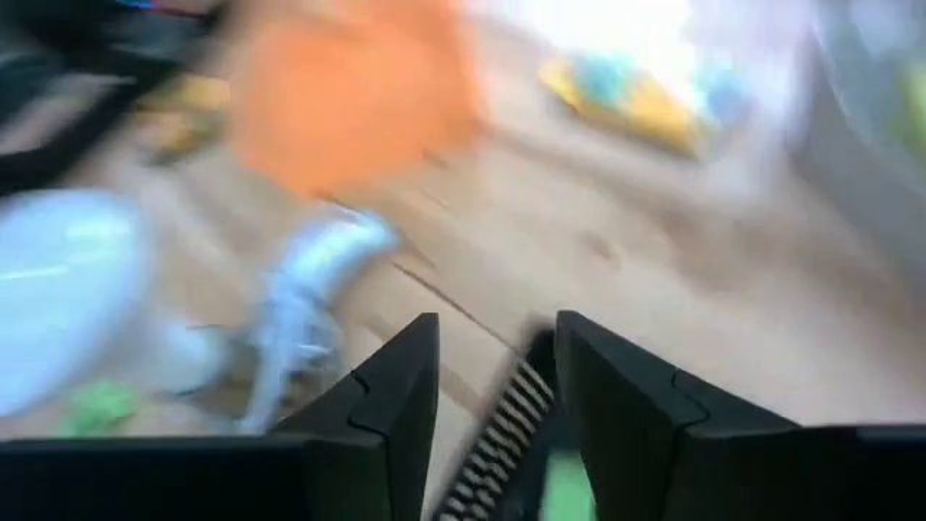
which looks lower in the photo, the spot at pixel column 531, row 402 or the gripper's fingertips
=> In the photo, the spot at pixel column 531, row 402 appears lower than the gripper's fingertips.
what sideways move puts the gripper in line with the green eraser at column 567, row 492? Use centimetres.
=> It's 3.9 cm right.
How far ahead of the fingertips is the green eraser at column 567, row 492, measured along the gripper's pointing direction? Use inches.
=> 2.7 in more.
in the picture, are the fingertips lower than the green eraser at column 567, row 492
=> No.
